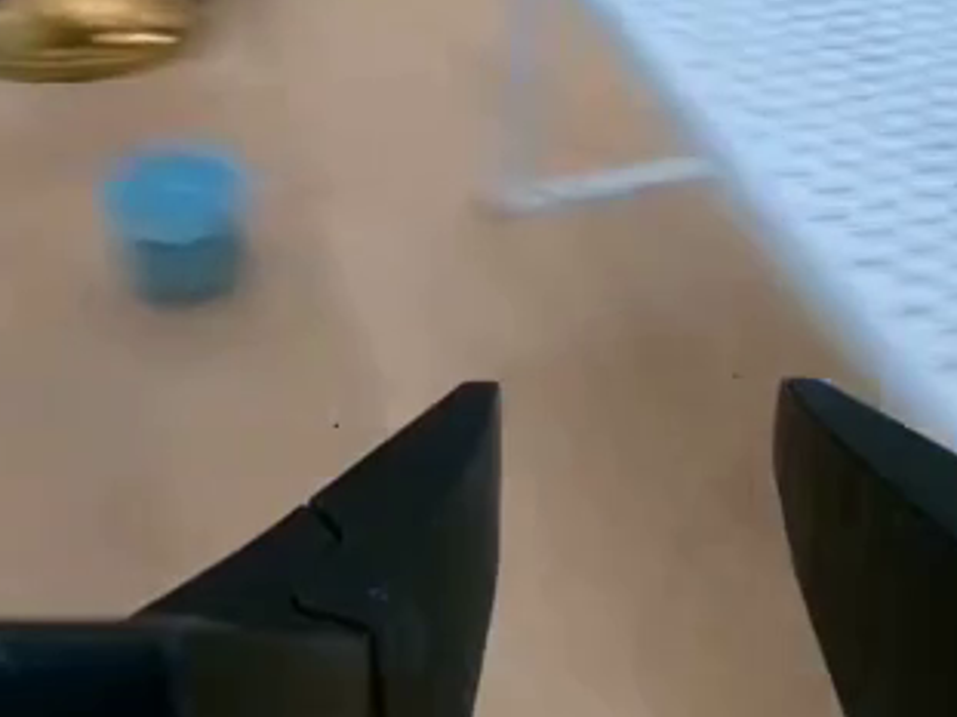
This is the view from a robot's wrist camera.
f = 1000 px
<question>I need the width of the blue cup @ (176, 192).
A: 7 centimetres B: 5 centimetres</question>
<answer>B</answer>
